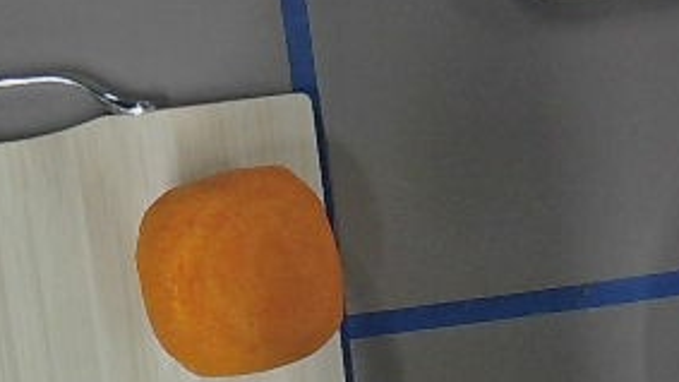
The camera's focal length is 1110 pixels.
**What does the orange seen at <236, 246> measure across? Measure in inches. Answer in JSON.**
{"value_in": 2.6}

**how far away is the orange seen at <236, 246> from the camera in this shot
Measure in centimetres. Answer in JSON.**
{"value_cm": 35.9}

